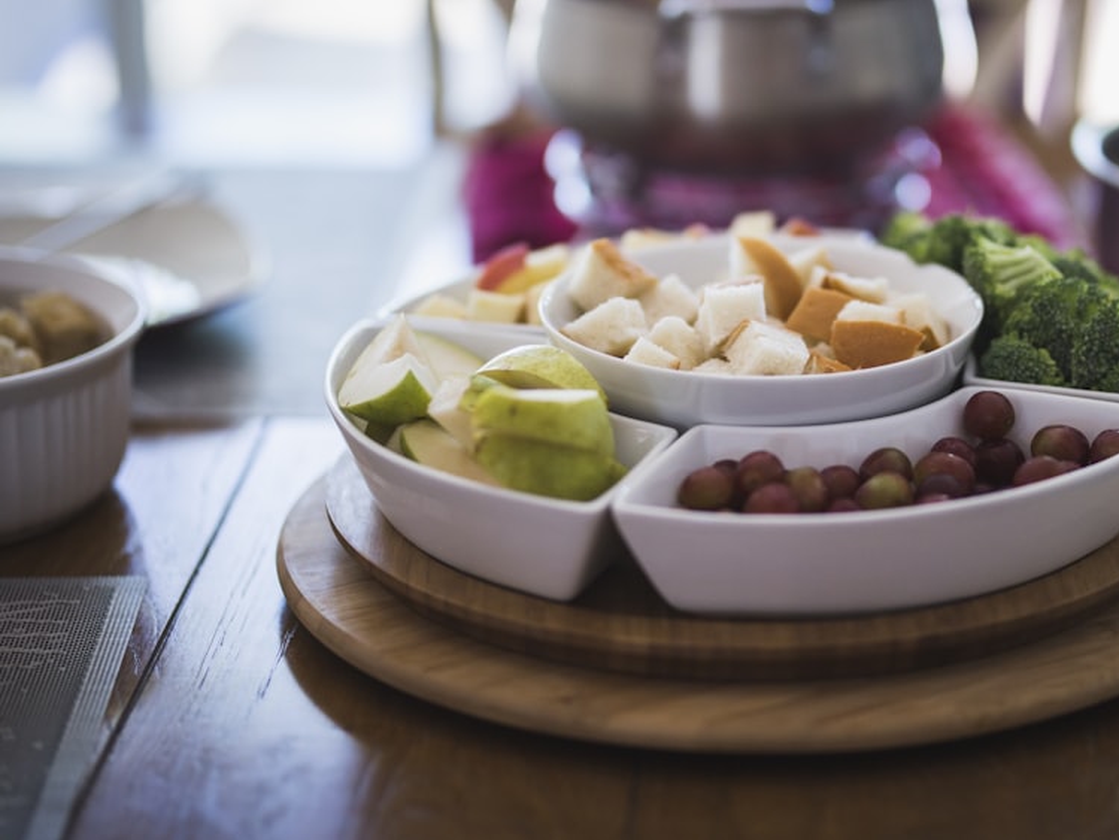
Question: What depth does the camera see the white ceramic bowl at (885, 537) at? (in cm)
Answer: 76.0 cm.

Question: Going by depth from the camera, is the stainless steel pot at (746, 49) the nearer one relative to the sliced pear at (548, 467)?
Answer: No.

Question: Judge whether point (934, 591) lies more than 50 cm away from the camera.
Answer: Yes.

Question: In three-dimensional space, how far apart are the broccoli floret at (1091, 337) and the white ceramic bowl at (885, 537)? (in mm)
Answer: 148 mm.

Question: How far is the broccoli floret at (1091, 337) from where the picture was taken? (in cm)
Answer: 86.6 cm.

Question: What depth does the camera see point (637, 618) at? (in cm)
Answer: 78.4 cm.

